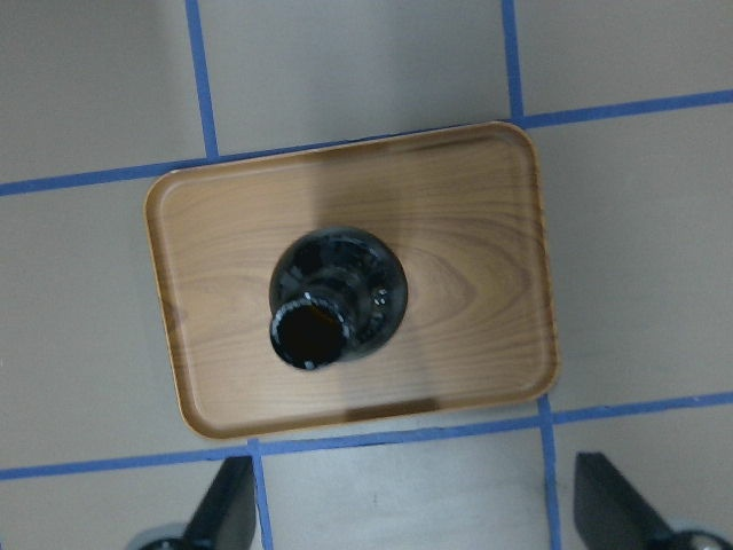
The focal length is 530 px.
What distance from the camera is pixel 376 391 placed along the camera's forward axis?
440mm

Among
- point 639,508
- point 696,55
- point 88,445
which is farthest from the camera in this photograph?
point 88,445

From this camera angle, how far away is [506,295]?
0.43 meters

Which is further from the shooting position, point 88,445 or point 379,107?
point 88,445

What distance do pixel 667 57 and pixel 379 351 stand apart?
324mm

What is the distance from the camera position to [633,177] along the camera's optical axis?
0.42 m

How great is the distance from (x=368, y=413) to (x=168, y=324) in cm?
18.1

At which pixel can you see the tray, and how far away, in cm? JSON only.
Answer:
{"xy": [481, 229], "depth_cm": 42.5}

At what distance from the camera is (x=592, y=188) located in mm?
423

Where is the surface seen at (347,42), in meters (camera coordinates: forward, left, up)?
(0.416, 0.019, 0.181)

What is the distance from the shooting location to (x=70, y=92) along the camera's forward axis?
424 millimetres

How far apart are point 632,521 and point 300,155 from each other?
36.1 cm

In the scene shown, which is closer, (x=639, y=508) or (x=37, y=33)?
(x=639, y=508)

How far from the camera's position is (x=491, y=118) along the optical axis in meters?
0.42

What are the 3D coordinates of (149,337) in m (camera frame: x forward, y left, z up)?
(0.442, 0.185, -0.053)

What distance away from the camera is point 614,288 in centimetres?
43.0

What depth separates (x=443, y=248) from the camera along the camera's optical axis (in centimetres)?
42.7

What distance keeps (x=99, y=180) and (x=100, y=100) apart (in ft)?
0.21
